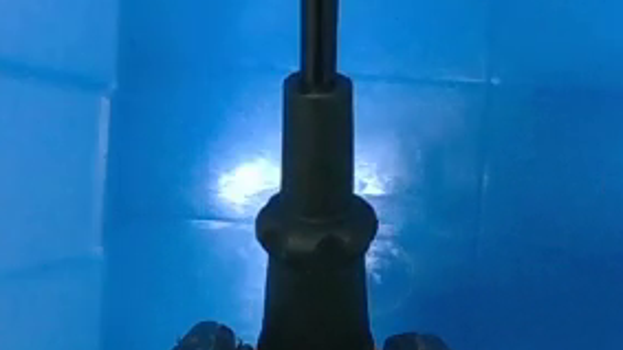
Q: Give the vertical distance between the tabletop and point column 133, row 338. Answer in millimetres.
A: Roughly 0 millimeters.
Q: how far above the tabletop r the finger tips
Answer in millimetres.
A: Roughly 62 millimeters.
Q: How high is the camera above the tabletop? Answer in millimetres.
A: Roughly 208 millimeters.
